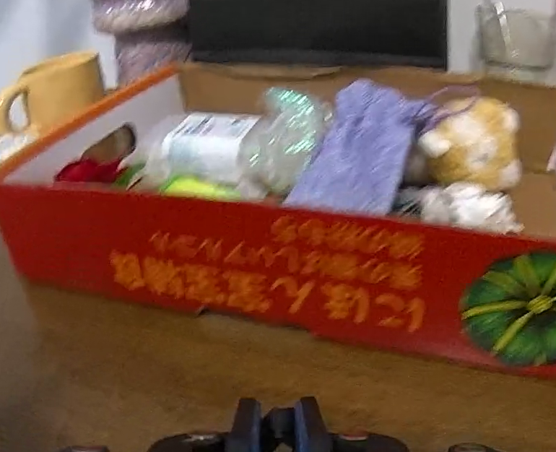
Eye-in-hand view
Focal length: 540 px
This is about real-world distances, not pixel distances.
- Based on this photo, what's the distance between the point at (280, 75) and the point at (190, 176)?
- about 13.4cm
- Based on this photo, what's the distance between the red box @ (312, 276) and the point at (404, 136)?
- about 10.2cm
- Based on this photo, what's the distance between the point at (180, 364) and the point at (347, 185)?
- about 13.2cm
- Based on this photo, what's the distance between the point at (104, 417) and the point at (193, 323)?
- about 6.9cm
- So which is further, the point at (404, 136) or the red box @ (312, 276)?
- the point at (404, 136)
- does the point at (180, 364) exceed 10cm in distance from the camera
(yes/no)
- yes
